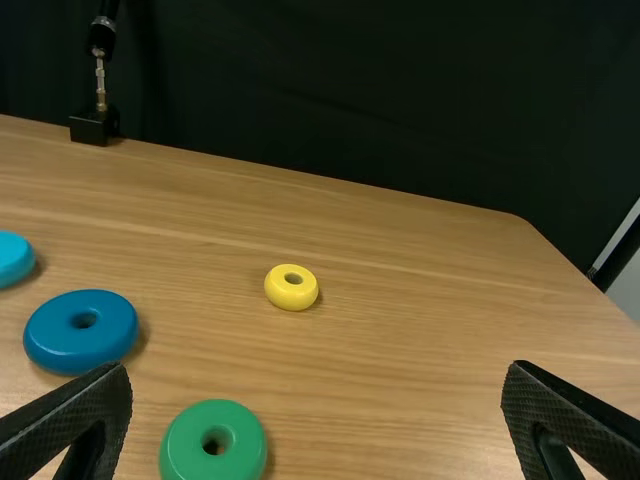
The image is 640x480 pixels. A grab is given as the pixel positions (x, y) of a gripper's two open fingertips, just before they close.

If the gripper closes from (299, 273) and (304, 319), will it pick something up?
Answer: Yes

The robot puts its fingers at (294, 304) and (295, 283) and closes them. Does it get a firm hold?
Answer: No

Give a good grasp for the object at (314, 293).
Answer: [[252, 283], [326, 302]]

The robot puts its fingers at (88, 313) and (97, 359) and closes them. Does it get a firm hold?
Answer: No

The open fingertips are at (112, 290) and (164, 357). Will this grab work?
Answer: No

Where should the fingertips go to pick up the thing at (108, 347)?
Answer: [[4, 352], [152, 324]]

